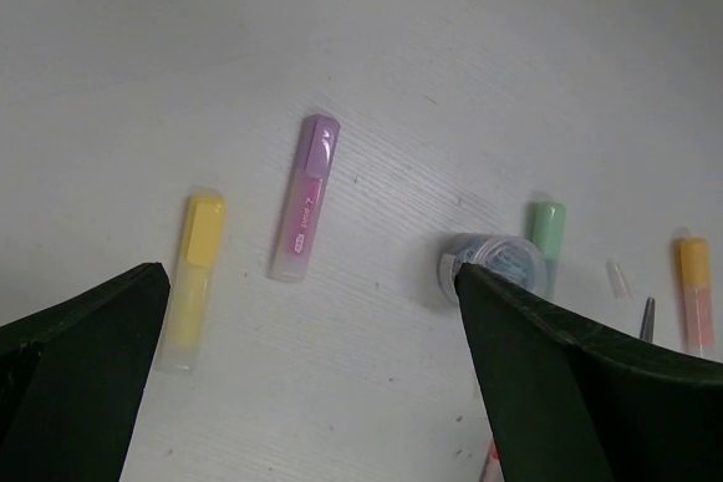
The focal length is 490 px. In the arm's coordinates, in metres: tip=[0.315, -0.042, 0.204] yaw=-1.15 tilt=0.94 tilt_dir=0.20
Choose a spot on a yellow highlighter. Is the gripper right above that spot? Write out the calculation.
Yellow highlighter: pixel (204, 224)
Where the gripper would land: (241, 249)
Offset right in the picture ≈ -0.025 m
Offset up in the picture ≈ 0.017 m
Picture right, in the arm's axes = (cos(yaw), sin(yaw)) = (cos(-1.15), sin(-1.15)) = (0.408, -0.913)
Picture up, in the arm's axes = (-sin(yaw), cos(yaw)) = (0.913, 0.408)
Move = offset right * picture right + offset up * picture up = -0.025 * (0.408, -0.913) + 0.017 * (0.913, 0.408) = (0.005, 0.030) m
Target = tip + move = (0.315, -0.042) + (0.005, 0.030) = (0.320, -0.012) m
Distance to move = sqrt(0.005^2 + 0.030^2) = 0.030 m
Lined up (within 0.02 m)? 0.030 >= 0.02, so no
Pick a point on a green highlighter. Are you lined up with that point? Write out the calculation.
Green highlighter: pixel (549, 213)
Where the gripper would land: (241, 249)
Offset right in the picture ≈ 0.242 m
Offset up in the picture ≈ 0.024 m
Picture right, in the arm's axes = (cos(yaw), sin(yaw)) = (cos(-1.15), sin(-1.15)) = (0.408, -0.913)
Picture up, in the arm's axes = (-sin(yaw), cos(yaw)) = (0.913, 0.408)
Move = offset right * picture right + offset up * picture up = 0.242 * (0.408, -0.913) + 0.024 * (0.913, 0.408) = (0.121, -0.211) m
Target = tip + move = (0.315, -0.042) + (0.121, -0.211) = (0.436, -0.253) m
Distance to move = sqrt(0.121^2 + (-0.211)^2) = 0.243 m
Lined up (within 0.02 m)? 0.243 >= 0.02, so no
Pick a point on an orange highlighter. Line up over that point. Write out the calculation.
Orange highlighter: pixel (693, 249)
Where the gripper would land: (241, 249)
Offset right in the picture ≈ 0.401 m
Offset up in the picture ≈ -0.007 m
Picture right, in the arm's axes = (cos(yaw), sin(yaw)) = (cos(-1.15), sin(-1.15)) = (0.408, -0.913)
Picture up, in the arm's axes = (-sin(yaw), cos(yaw)) = (0.913, 0.408)
Move = offset right * picture right + offset up * picture up = 0.401 * (0.408, -0.913) + (-0.007) * (0.913, 0.408) = (0.157, -0.369) m
Target = tip + move = (0.315, -0.042) + (0.157, -0.369) = (0.472, -0.411) m
Distance to move = sqrt(0.157^2 + (-0.369)^2) = 0.401 m
Lined up already (within 0.02 m)? 0.401 >= 0.02, so no
